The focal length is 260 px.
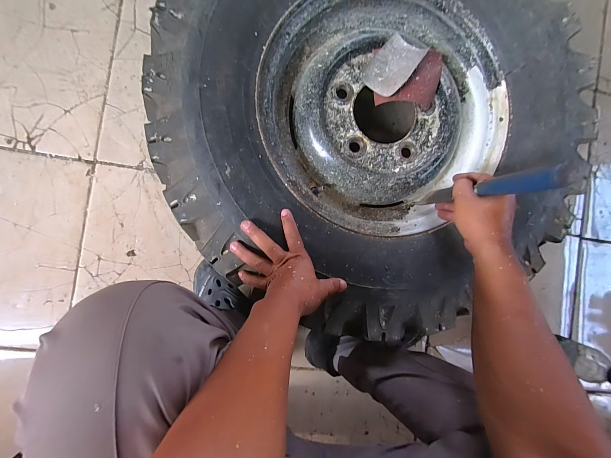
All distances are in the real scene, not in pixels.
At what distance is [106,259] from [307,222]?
45.6 centimetres

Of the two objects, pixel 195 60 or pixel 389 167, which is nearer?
pixel 195 60

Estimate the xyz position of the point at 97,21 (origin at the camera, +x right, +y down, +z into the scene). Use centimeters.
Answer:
(-44.2, -44.1, 55.4)

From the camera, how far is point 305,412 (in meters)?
0.60

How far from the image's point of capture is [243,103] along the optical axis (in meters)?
0.40

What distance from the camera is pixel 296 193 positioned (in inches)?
16.77

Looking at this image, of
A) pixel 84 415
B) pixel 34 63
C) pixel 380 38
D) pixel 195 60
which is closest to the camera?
pixel 84 415

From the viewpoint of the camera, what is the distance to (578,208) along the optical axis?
693mm

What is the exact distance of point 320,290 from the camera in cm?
34.5

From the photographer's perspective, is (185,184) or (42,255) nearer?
(185,184)

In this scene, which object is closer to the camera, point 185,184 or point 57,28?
point 185,184

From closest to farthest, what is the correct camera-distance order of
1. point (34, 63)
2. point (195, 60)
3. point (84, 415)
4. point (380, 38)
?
point (84, 415), point (195, 60), point (380, 38), point (34, 63)

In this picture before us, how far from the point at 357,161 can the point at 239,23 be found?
0.28 metres

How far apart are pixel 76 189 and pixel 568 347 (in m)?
1.07

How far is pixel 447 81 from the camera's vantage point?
468 millimetres

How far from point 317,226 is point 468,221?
20.7 cm

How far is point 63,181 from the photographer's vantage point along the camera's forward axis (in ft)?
1.80

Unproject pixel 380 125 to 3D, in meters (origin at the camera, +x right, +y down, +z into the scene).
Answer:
(0.184, -0.255, 0.644)

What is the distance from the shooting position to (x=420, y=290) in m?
0.42

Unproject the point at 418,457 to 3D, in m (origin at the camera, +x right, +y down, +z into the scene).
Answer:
(0.136, 0.275, 0.313)

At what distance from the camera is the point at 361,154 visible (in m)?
0.47

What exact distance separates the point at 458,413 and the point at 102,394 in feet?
1.34

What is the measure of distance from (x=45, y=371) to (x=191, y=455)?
0.343 ft
